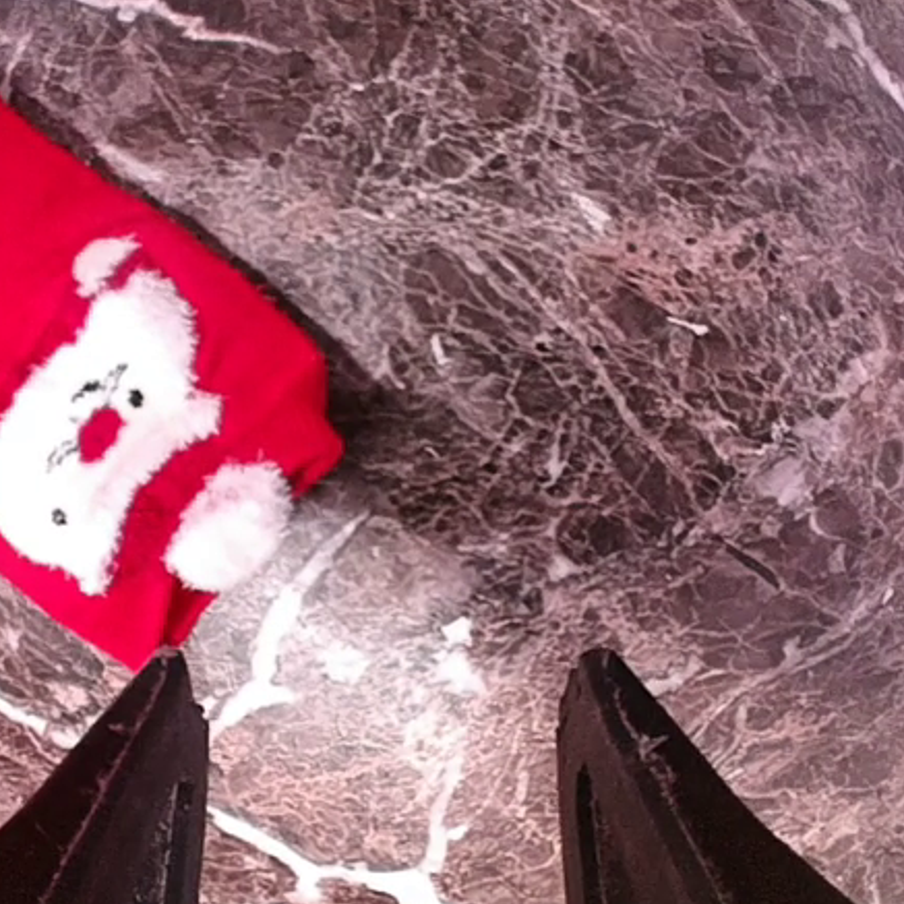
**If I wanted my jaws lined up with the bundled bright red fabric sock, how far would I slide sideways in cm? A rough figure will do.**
7 cm to the left, more or less.

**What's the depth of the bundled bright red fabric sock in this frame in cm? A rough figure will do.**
Depth: 13 cm.

